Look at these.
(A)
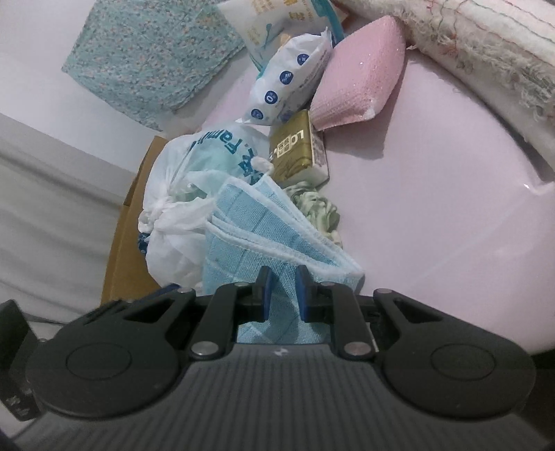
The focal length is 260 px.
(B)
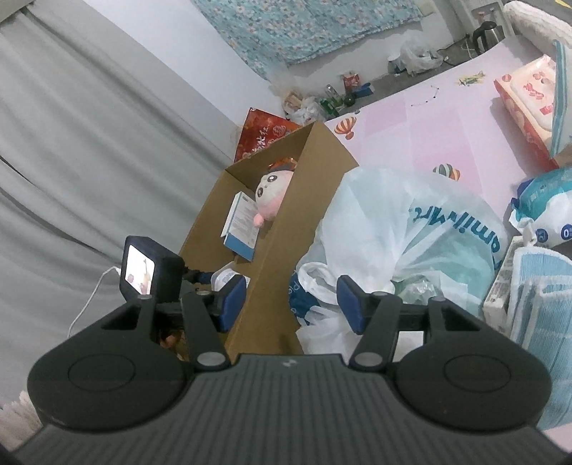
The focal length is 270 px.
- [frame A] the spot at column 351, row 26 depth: 26 cm
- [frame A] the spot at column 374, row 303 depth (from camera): 9 cm
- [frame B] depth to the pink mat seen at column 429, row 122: 40 cm
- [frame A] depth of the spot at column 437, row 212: 13 cm
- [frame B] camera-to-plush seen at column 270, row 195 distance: 50 cm
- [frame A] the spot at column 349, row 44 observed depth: 19 cm
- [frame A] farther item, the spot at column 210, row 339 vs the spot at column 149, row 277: the spot at column 149, row 277
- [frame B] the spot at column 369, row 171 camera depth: 29 cm
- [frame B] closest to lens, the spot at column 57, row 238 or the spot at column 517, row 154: the spot at column 517, row 154
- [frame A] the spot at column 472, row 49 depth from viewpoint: 10 cm
